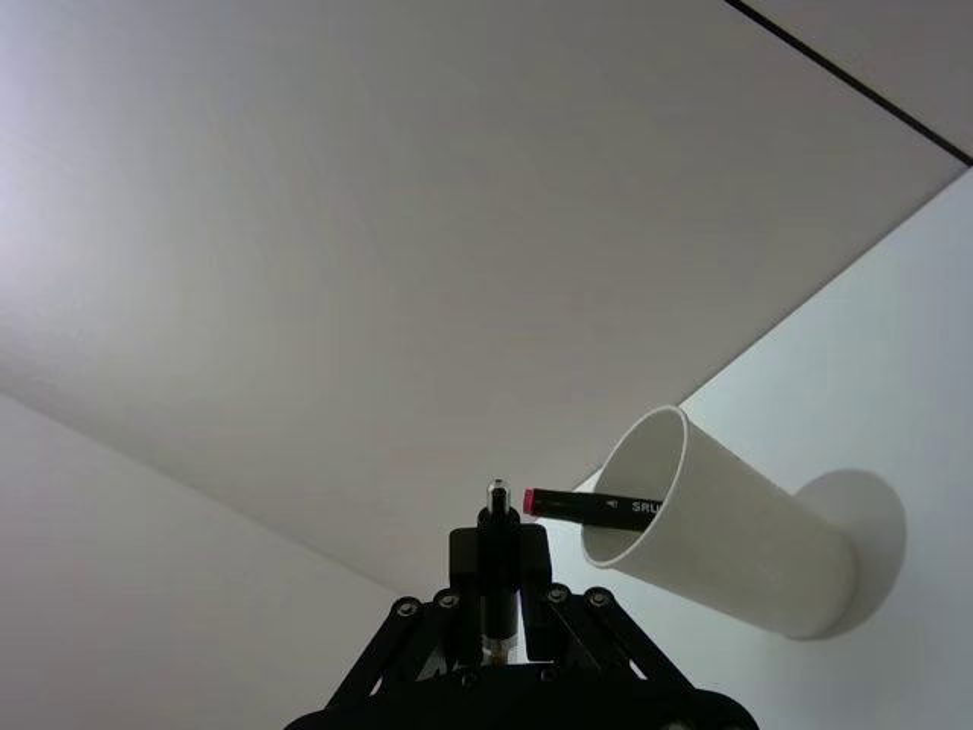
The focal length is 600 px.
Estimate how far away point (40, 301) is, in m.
0.728
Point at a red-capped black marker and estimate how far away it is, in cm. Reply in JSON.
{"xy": [599, 510], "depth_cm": 32.0}
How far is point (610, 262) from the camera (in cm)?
48.2
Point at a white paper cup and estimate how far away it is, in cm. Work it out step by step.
Location: (732, 543)
Endpoints: (700, 603), (750, 467)
Apparent size = sqrt((750 - 700)^2 + (603 - 467)^2) = 145 px
Physical size: about 6.9 cm
Depth = focal length * physical size / apparent size = 600 * 6.9 / 145 = 28.6 cm
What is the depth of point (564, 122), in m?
0.413
